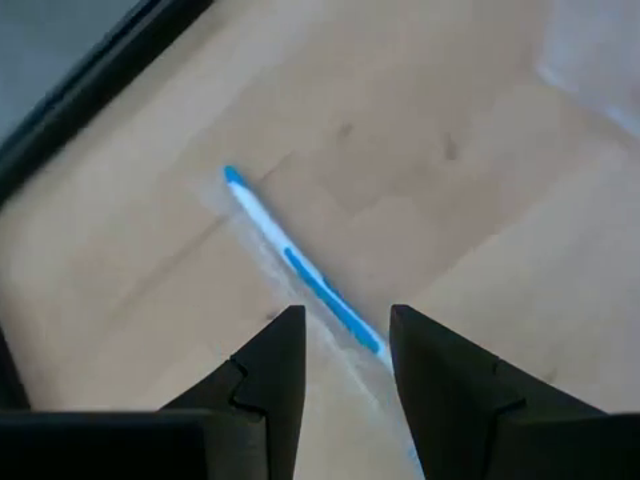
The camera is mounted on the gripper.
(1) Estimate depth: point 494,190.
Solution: Roughly 18.7 cm.
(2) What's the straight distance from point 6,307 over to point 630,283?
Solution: Roughly 32.7 cm.
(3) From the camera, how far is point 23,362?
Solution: Roughly 24.6 cm.
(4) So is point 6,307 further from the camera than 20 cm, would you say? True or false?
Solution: True.
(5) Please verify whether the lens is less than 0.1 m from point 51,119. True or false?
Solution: False.
